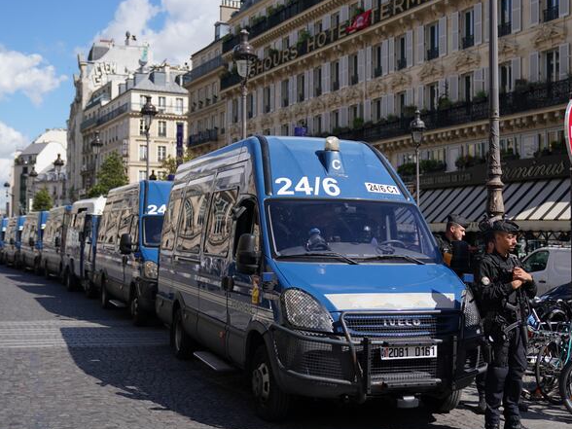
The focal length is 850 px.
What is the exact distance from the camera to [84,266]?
22513 mm

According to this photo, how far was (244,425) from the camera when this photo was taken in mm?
7556

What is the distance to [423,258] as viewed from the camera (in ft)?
26.2

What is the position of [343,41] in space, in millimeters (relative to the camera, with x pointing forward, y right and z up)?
(43336, 2952, 8838)

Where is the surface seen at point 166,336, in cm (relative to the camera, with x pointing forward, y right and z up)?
(1414, -195, -199)

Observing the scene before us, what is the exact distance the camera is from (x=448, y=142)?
35.5m

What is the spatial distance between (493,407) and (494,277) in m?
1.05

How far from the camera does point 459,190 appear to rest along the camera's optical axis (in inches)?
1367

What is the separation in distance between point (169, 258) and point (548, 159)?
67.7 ft

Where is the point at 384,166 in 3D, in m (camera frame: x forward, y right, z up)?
(8.99, 1.04, 0.50)

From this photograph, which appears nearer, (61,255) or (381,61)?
(61,255)

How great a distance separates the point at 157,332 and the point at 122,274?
2395mm

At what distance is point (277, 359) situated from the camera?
722 centimetres

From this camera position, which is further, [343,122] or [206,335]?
[343,122]

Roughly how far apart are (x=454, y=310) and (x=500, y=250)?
0.64 meters

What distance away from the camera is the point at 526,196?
2974 centimetres

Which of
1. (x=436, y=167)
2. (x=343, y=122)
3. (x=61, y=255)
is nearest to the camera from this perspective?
(x=61, y=255)

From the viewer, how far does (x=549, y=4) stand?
3061 cm

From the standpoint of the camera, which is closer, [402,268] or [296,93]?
[402,268]

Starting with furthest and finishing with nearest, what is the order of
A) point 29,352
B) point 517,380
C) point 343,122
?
point 343,122, point 29,352, point 517,380

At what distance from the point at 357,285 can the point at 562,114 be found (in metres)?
23.4

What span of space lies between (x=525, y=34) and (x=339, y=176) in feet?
82.5

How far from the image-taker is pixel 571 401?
7793 millimetres
